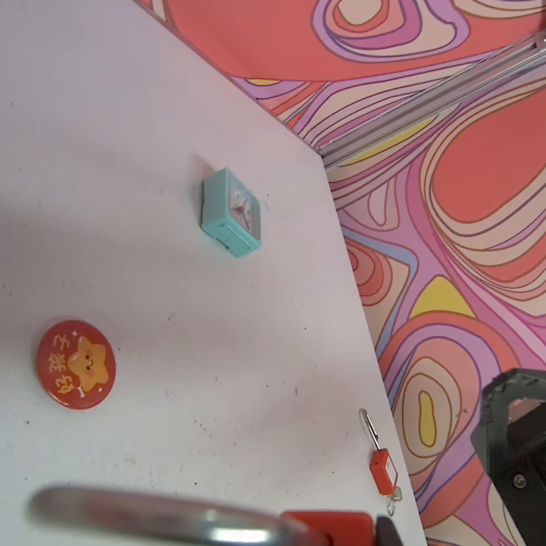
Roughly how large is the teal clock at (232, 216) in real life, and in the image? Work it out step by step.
Physical size ≈ 7.6 cm
Edge pixels: (203, 187), (260, 244)
Size in the image = √((260 − 203)² + (244 − 187)²) = 81 px
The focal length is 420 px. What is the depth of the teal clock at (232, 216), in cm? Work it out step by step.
Depth = focal length × physical size ÷ size in the image = 420 × 7.6 ÷ 81 = 39.4 cm
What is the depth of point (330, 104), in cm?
71.9
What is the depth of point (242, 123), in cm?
54.5
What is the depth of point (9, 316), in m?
0.223
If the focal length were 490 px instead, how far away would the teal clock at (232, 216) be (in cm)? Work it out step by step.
Depth = focal length × physical size ÷ size in the image = 490 × 7.6 ÷ 81 = 46.0 cm
